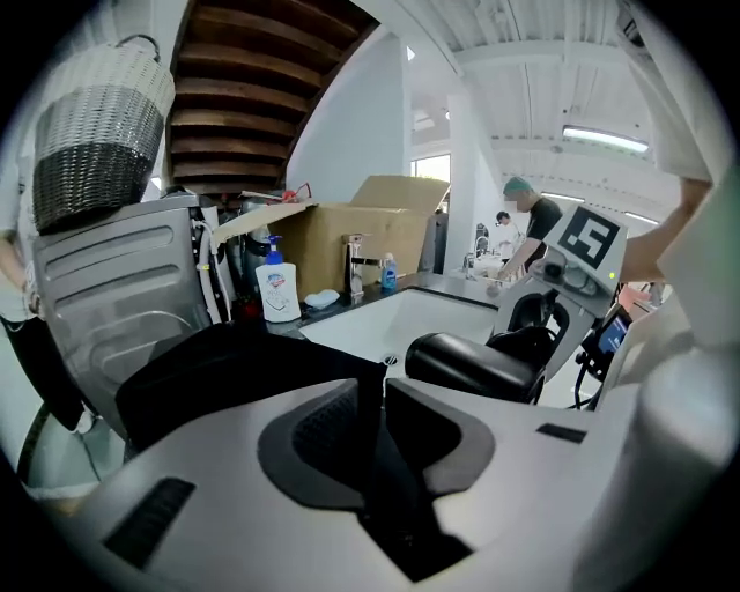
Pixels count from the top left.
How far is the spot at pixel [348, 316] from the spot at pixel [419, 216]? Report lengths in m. Roughly 0.522 m
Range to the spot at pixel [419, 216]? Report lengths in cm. Roughly 68.1 cm
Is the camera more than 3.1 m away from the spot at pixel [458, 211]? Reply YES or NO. NO
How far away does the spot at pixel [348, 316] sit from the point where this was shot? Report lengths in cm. Roughly 43.1 cm
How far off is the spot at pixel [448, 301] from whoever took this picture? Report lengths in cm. Roughly 52.8 cm
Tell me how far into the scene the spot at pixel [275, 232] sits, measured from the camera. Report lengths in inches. Roughly 24.7 in
